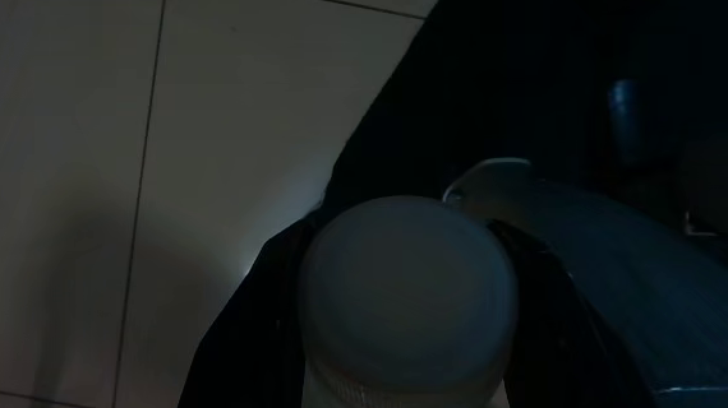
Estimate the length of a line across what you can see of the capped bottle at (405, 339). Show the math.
Physical size ≈ 3.3 cm
Edges: (302, 339), (512, 339)
Size in the image = 512 − 302 = 210 px
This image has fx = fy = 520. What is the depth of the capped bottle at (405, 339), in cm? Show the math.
Distance from the camera = focal length × physical size / size in the image = 520 × 3.3 / 210 = 8.2 cm
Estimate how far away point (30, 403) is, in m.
0.741
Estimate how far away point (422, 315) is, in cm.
8.1
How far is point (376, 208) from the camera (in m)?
0.092
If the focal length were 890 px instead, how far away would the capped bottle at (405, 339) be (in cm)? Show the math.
Distance from the camera = focal length × physical size / size in the image = 890 × 3.3 / 210 = 14.0 cm
